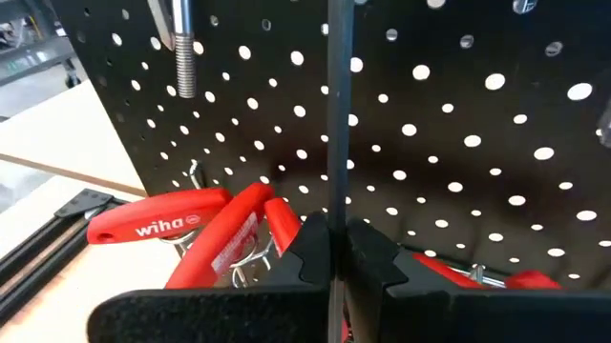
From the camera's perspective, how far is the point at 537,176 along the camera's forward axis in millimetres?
132

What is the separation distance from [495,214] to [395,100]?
3.04 inches

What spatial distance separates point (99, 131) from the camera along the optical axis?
0.686 m

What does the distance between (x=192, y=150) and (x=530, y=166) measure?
18.1 centimetres

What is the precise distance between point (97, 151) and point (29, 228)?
0.681 feet

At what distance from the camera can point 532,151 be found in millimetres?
127

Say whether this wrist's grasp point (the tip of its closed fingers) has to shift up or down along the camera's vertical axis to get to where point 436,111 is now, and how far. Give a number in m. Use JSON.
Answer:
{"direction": "up", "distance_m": 0.045}

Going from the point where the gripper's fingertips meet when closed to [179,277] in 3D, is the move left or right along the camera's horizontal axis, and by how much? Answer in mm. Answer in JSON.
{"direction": "left", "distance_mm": 68}

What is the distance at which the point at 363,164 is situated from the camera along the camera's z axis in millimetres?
159

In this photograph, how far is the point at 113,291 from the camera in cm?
38.6

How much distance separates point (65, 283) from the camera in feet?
1.298

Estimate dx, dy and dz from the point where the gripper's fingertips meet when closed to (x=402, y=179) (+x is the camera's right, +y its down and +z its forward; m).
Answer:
(0.036, -0.015, 0.047)

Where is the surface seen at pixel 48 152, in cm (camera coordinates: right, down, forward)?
(-55.0, -4.2, 63.8)

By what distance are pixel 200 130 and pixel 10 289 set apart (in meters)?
0.400

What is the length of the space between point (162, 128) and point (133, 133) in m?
0.028

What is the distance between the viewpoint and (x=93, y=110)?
762 millimetres

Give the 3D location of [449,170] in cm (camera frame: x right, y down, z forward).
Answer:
(6.5, -0.1, 14.5)

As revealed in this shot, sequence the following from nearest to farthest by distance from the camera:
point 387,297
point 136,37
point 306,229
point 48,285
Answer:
point 387,297, point 306,229, point 136,37, point 48,285

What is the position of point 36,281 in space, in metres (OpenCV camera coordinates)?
(-0.348, 0.138, 0.387)

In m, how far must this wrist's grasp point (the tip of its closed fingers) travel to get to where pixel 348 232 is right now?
0.021

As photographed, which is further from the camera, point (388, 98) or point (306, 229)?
point (388, 98)

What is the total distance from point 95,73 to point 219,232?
0.406 feet

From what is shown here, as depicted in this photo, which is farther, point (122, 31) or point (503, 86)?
point (122, 31)

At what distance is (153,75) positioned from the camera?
16.7cm

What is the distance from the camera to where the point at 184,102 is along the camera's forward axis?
0.172 meters

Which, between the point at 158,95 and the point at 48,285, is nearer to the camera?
the point at 158,95

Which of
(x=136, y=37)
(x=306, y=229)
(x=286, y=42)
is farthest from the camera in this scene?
(x=136, y=37)
